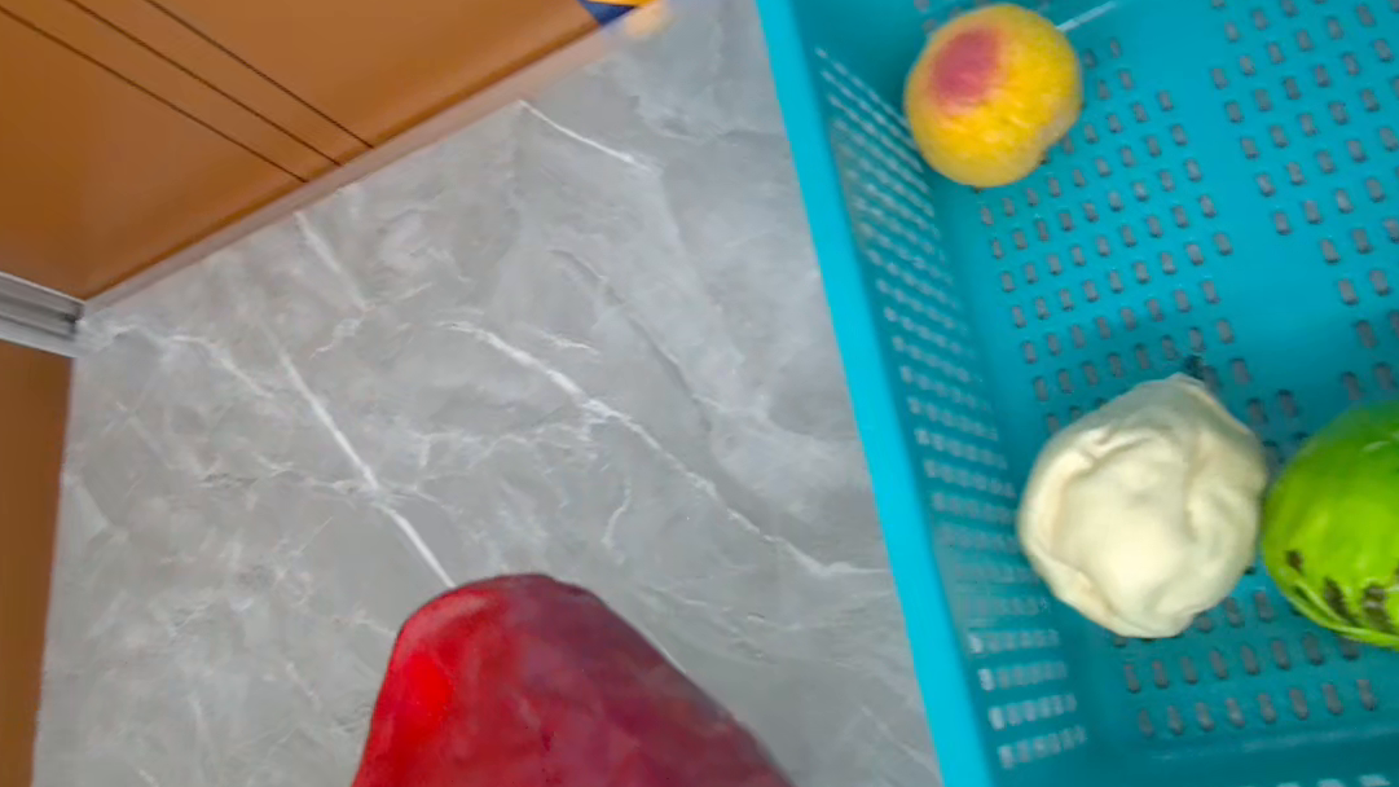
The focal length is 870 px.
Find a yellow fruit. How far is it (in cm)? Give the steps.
Pixel: (990, 97)
Opposite edges: (930, 40), (1048, 146)
Apparent size = √((1048 − 930)² + (146 − 40)²) = 159 px
Actual size ≈ 6.0 cm
Distance = focal length × actual size / apparent size = 870 × 6.0 / 159 = 32.8 cm
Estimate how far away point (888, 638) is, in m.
0.371
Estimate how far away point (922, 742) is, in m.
0.357
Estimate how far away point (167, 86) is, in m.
0.586
